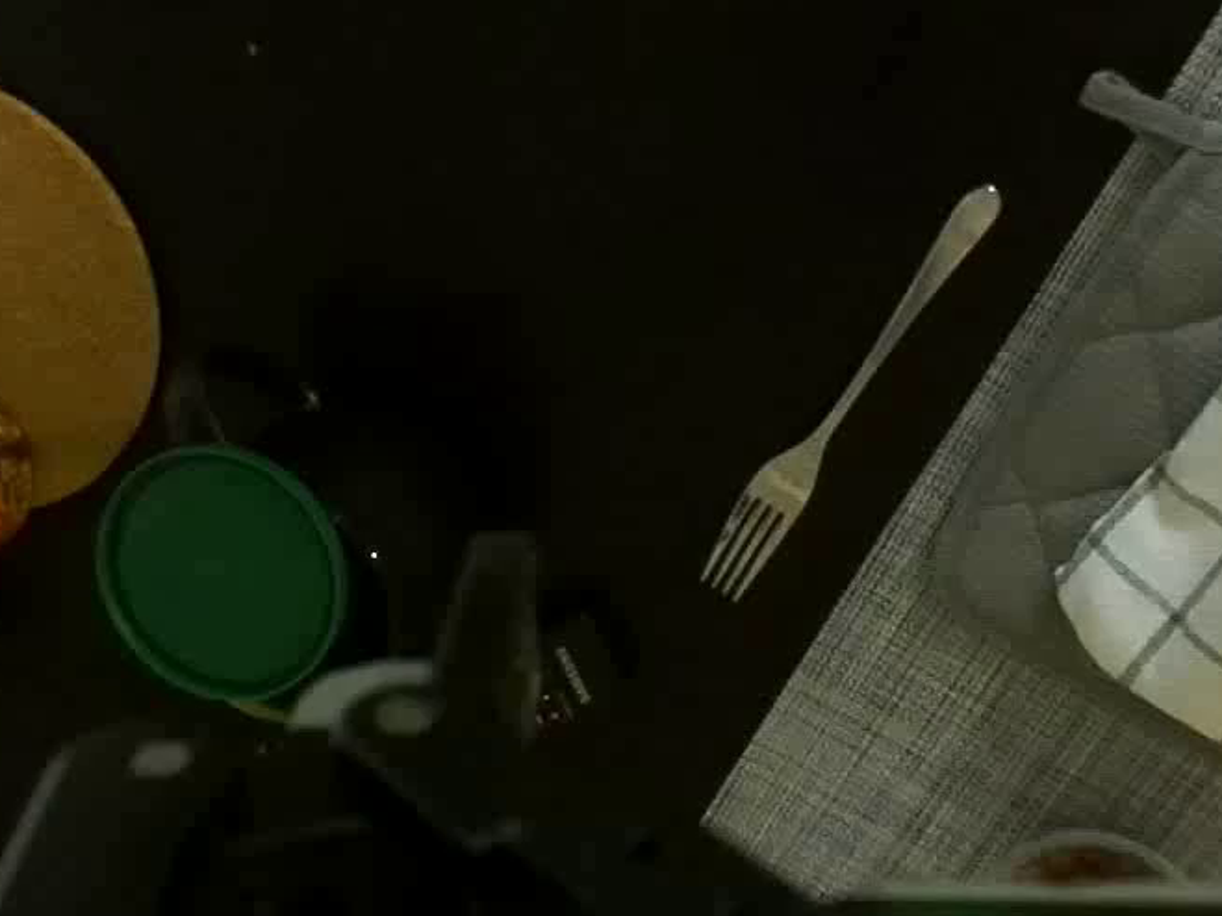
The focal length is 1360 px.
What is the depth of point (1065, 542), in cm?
50.3
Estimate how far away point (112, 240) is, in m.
0.542
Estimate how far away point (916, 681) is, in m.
0.541
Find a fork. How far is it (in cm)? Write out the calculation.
Location: (829, 427)
Opposite edges: (714, 590), (984, 183)
Apparent span = √((984 − 714)² + (590 − 183)²) = 488 px
Actual span ≈ 18.7 cm
Distance = focal length × actual span ÷ apparent span = 1360 × 18.7 ÷ 488 = 52.1 cm
